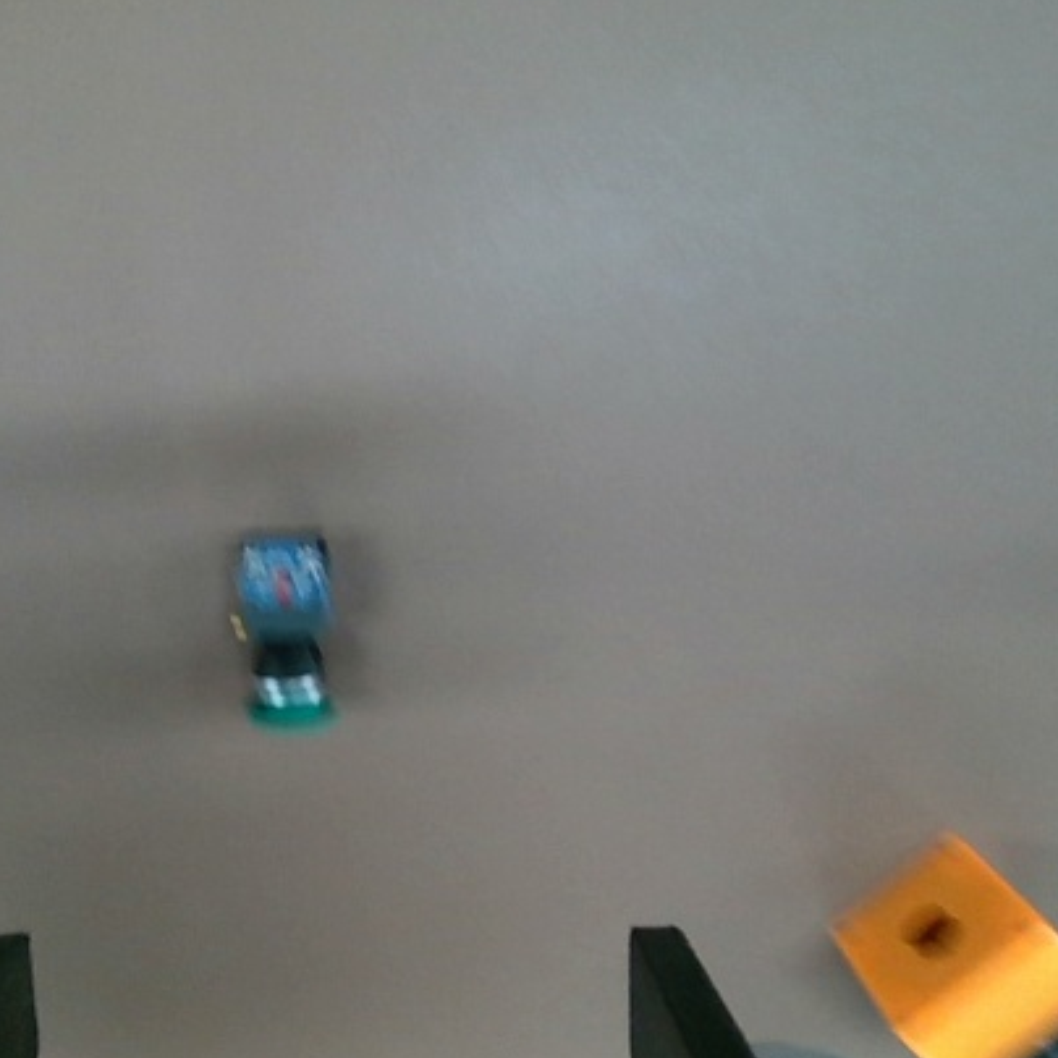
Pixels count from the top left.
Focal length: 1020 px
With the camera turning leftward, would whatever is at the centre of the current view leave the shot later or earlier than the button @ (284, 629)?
earlier
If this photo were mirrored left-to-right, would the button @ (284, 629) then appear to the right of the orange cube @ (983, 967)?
yes
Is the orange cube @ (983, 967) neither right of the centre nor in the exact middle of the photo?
no
